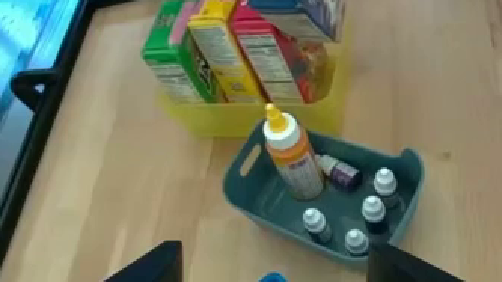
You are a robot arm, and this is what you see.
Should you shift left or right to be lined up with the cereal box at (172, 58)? Left, as far as I can tell.
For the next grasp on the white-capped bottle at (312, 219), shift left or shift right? Hmm, right.
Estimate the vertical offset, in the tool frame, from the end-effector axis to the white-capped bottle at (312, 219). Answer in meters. Move the gripper 0.111m down.
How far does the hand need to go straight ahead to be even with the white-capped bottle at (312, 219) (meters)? I'd say 0.266m.
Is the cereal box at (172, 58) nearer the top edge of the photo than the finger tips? Yes.
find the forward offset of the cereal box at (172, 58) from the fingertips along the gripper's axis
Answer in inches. The cereal box at (172, 58): 14.3in.
